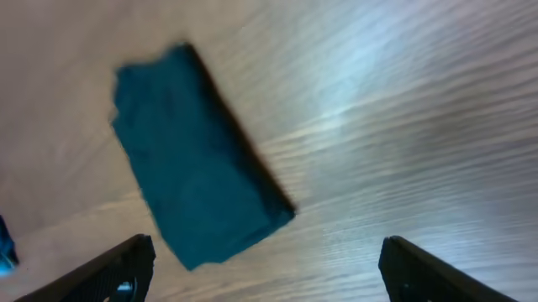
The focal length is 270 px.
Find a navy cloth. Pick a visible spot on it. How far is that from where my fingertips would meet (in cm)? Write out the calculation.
Where the fingertips would meet: at (266, 249), depth ≈ 9.5 cm
Navy cloth: at (217, 201), depth ≈ 29.8 cm
Forward = object depth - fingertip depth = 29.8 - 9.5 = 20.3 cm
Right of the fingertips ≈ -5.4 cm
Down from the fingertips ≈ 2.2 cm
Total distance = sqrt(forward^2 + right^2 + down^2) = sqrt(20.3^2 + (-5.4)^2 + 2.2^2) = 21.1 cm
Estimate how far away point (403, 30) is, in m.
0.210
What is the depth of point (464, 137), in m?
0.210
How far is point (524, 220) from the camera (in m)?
0.208
